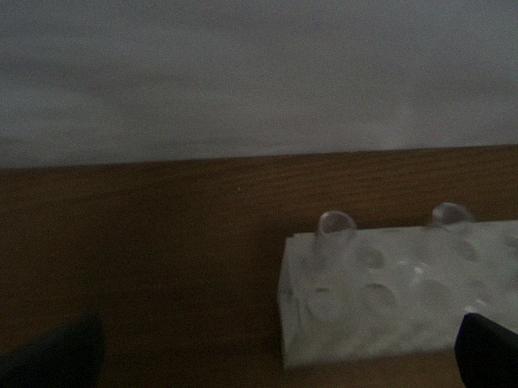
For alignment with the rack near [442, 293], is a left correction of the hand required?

No.

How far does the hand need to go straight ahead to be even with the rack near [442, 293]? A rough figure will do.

9 cm.

